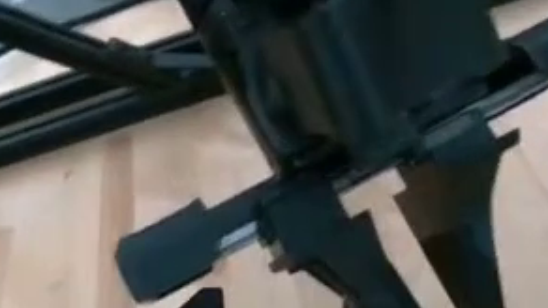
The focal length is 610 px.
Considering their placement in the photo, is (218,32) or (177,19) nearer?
(218,32)

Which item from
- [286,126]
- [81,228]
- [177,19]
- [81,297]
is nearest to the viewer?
[286,126]

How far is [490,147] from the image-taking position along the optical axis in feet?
0.623

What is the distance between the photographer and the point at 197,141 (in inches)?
17.02

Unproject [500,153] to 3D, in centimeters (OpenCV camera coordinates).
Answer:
(6.9, 0.0, 19.3)

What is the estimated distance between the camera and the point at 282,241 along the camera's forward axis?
18.3 centimetres

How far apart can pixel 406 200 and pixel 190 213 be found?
76 millimetres

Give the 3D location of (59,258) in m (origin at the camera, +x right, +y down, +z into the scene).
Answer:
(-0.141, 0.068, 0.383)

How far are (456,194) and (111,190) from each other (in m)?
0.281

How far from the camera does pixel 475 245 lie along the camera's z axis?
19.7cm

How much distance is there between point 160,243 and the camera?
0.176 metres

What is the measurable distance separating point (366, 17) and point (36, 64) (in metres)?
0.463

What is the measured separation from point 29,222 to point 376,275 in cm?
30.1

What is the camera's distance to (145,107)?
1.506 feet

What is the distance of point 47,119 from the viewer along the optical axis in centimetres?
46.7

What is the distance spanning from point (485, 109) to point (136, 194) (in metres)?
0.268

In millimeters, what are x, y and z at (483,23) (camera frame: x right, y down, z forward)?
(52, -32, 161)

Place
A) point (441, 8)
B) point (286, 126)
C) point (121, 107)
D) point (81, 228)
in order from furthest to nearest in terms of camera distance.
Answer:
point (121, 107) → point (81, 228) → point (286, 126) → point (441, 8)

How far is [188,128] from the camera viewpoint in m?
0.445

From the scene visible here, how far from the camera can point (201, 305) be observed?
0.095 metres

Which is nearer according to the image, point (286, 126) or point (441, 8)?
point (441, 8)

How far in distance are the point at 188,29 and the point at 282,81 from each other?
1.141 ft

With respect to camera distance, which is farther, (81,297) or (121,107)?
(121,107)
